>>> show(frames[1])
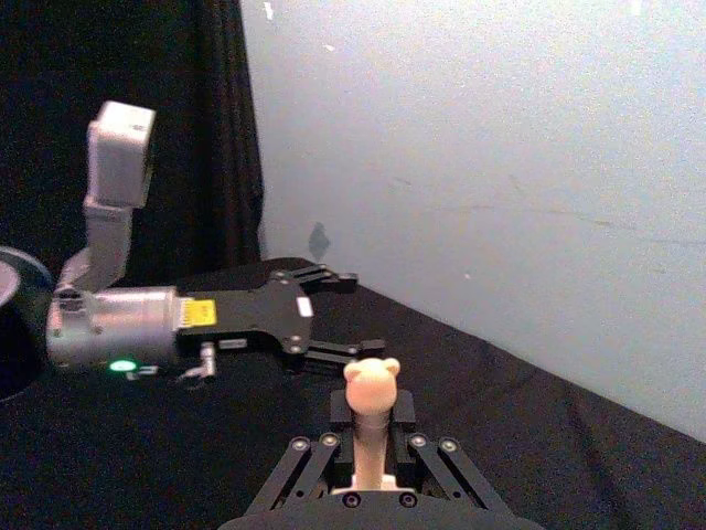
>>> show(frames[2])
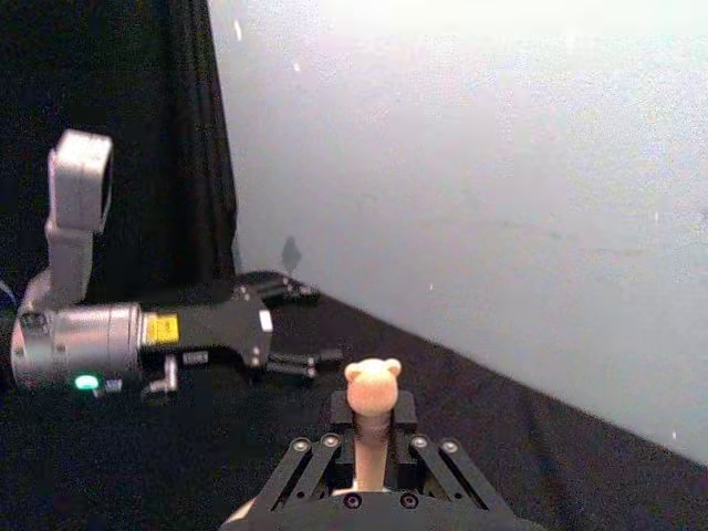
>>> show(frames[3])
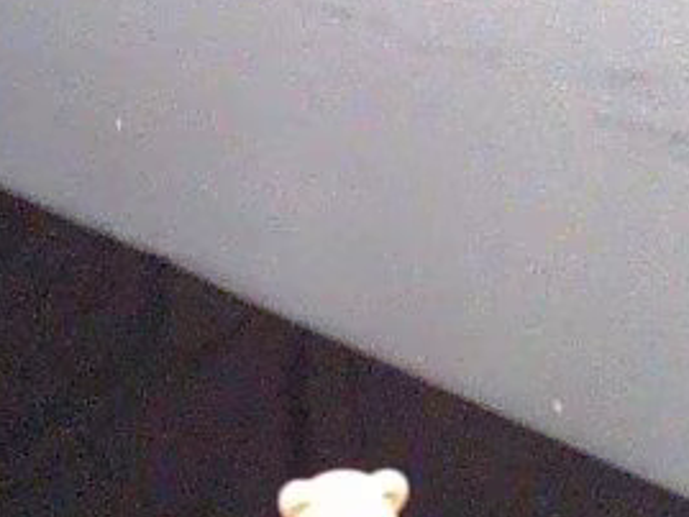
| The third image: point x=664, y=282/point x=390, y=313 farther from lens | point x=390, y=313 |
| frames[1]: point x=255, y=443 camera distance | 0.38m |
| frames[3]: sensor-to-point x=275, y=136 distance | 0.52m |
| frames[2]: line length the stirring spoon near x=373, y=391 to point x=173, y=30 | 0.93m |
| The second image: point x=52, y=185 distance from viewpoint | 0.22m |
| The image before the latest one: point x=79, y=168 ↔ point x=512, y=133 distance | 0.40m |
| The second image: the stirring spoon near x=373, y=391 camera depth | 0.14m |
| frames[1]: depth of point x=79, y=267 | 0.26m |
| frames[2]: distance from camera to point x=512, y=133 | 0.45m |
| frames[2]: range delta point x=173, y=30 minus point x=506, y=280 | 0.35m |
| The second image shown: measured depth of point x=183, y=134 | 0.89m |
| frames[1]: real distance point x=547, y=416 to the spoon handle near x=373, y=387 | 0.34m |
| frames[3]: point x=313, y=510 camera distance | 0.14m |
